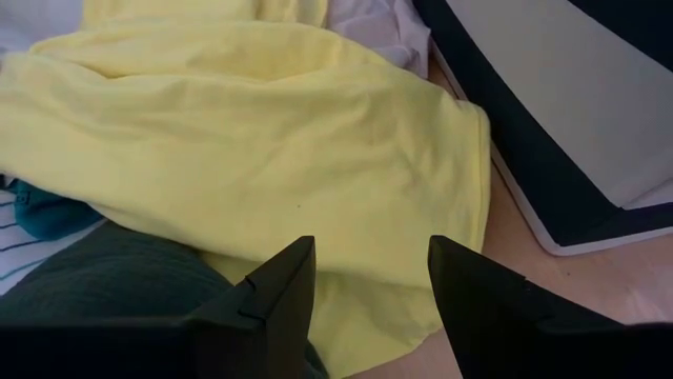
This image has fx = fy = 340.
To get the tool pointing straight at the yellow garment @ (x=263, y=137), which way do I go and by how much (cm)? 6 cm to the left; 1 cm up
In gripper-forward terms, how far away is the yellow garment from the tips (cm)? about 12 cm
